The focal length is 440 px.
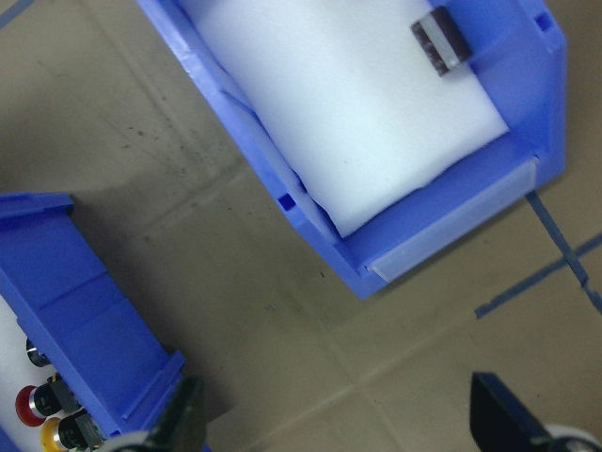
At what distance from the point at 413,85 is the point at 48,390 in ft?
1.393

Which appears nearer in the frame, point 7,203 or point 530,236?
point 7,203

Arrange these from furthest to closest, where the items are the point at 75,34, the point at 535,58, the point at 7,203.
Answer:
the point at 75,34
the point at 7,203
the point at 535,58

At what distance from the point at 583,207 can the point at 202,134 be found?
14.29 inches

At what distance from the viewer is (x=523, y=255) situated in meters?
0.412

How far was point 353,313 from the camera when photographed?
42.9 centimetres

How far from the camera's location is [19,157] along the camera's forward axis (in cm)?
42.4

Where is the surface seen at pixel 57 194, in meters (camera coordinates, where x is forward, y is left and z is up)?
(0.412, 0.234, 0.029)

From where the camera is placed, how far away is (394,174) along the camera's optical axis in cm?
38.0

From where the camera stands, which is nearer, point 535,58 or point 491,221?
point 535,58

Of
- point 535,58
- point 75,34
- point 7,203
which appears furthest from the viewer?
point 75,34

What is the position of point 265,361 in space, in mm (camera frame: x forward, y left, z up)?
(440, 40, -137)

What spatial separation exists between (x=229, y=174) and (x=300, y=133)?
0.085 meters

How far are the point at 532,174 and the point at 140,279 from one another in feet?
1.203

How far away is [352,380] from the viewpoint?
1.439 feet

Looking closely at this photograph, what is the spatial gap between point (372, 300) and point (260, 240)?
4.90 inches

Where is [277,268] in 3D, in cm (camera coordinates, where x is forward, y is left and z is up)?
(42.7, 2.6, -4.3)

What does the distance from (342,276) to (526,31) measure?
20.1cm

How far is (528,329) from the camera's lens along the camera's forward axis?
422mm

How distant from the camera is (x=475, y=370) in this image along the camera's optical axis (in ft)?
1.413

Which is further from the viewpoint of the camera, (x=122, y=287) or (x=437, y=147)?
(x=122, y=287)

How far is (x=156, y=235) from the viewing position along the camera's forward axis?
429 mm

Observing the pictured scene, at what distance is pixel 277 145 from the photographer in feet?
1.248
